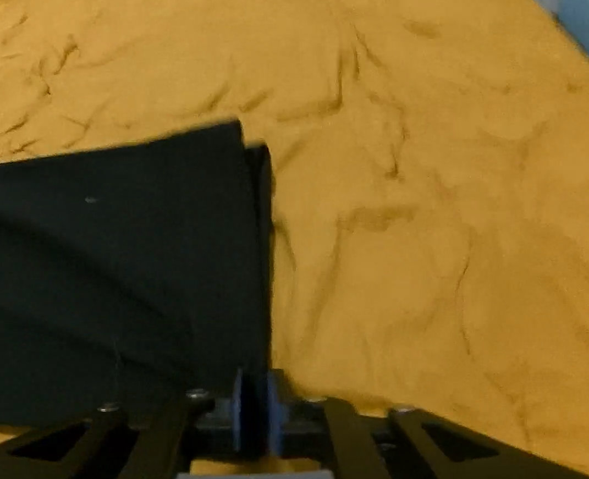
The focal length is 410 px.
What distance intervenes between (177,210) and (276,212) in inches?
2.05

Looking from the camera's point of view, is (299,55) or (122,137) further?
(299,55)

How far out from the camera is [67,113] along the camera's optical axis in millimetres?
344

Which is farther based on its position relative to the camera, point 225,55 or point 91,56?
point 91,56

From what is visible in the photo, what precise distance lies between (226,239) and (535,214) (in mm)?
174

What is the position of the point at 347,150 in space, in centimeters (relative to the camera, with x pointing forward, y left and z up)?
(26.5, -3.5, 5.9)

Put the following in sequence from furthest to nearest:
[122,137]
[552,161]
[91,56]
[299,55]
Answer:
1. [91,56]
2. [299,55]
3. [122,137]
4. [552,161]

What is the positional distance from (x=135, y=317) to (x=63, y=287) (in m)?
0.042

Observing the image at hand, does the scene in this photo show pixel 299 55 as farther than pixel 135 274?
Yes

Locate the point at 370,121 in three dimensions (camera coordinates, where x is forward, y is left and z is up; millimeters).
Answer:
(287, -56, 86)

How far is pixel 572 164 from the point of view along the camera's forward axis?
0.777 ft

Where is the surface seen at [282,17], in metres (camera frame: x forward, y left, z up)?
(0.401, 0.008, 0.242)

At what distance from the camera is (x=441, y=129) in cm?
27.2

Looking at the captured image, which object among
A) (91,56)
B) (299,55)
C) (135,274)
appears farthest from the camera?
(91,56)

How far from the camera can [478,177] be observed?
23.5 cm

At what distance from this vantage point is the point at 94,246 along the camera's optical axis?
7.01 inches

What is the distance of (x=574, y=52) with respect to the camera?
394 millimetres

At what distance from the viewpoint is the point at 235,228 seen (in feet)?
0.659

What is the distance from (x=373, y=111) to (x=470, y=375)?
0.206 m

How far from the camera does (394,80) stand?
1.044 feet

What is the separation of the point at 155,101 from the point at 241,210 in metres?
0.184

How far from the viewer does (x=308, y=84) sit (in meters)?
0.313

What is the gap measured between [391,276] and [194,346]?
0.308 feet
